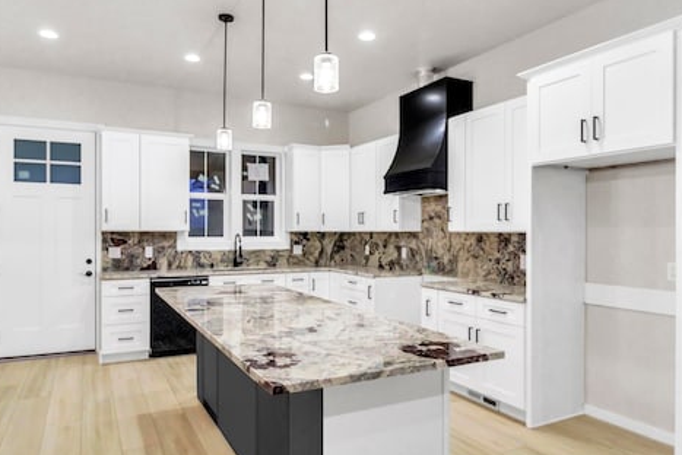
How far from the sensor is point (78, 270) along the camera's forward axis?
512 centimetres

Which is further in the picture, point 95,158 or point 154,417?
point 95,158

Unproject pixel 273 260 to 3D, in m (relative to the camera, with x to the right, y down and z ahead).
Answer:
(-0.85, 0.41, 6.16)

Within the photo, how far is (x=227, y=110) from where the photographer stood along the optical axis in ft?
19.1

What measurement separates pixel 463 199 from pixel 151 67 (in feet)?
10.8

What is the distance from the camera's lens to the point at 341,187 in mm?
5936

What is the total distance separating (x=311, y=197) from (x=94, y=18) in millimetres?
3108

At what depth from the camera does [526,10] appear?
3.46 meters

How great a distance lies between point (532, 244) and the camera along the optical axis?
334cm

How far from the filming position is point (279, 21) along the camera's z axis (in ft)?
12.0

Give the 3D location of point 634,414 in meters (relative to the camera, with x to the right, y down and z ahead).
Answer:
(1.90, 1.21, 3.29)

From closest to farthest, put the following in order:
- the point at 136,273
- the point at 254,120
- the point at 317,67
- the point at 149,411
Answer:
the point at 317,67 < the point at 254,120 < the point at 149,411 < the point at 136,273

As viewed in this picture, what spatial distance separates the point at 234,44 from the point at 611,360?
3801 millimetres

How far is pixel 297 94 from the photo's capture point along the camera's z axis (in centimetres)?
578

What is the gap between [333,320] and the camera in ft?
8.15

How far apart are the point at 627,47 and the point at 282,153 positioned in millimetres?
4244

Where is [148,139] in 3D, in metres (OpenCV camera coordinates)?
(-2.07, -0.95, 5.15)

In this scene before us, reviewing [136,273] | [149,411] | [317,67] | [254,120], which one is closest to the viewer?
[317,67]

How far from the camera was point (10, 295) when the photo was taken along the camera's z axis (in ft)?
15.9

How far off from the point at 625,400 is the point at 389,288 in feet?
7.17

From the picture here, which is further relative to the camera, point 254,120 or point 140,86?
point 140,86

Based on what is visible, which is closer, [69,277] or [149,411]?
[149,411]

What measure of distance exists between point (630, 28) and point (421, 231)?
2.68 metres
